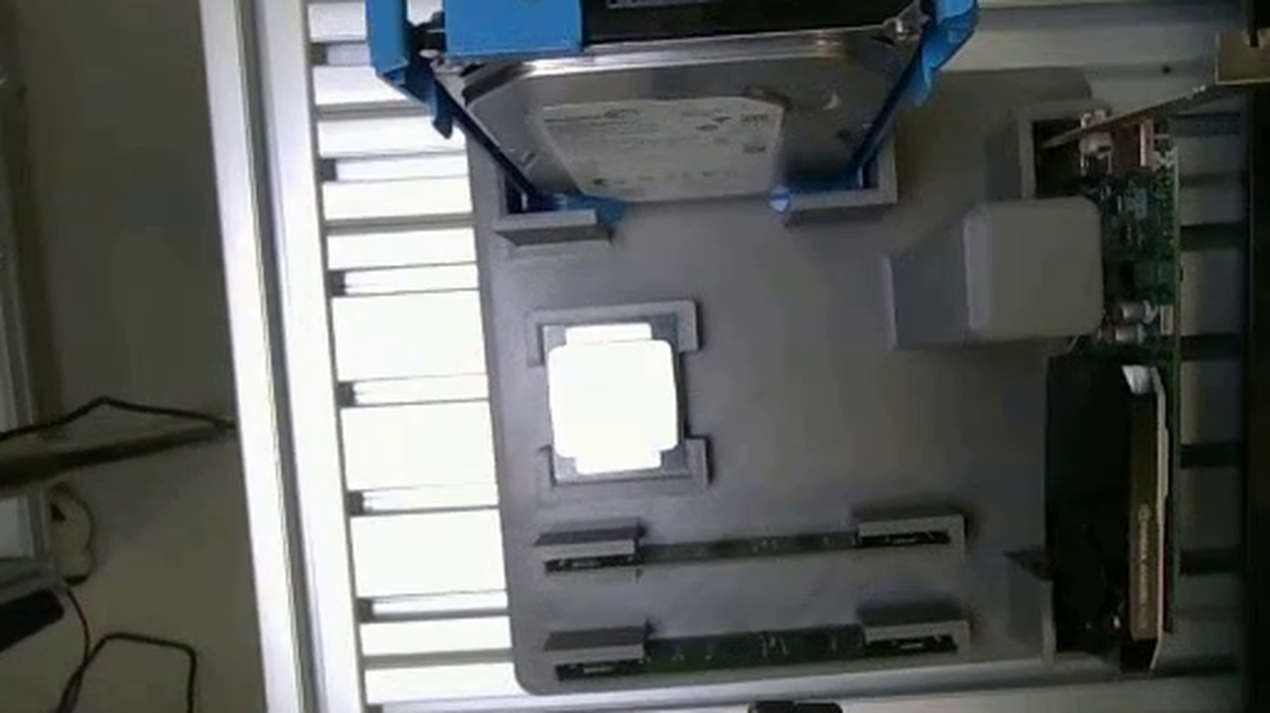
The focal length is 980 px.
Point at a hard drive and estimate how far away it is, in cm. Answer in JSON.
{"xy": [659, 78], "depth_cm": 20.4}
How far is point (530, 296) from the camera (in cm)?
34.1
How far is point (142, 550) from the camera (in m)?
1.21
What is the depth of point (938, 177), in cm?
34.0
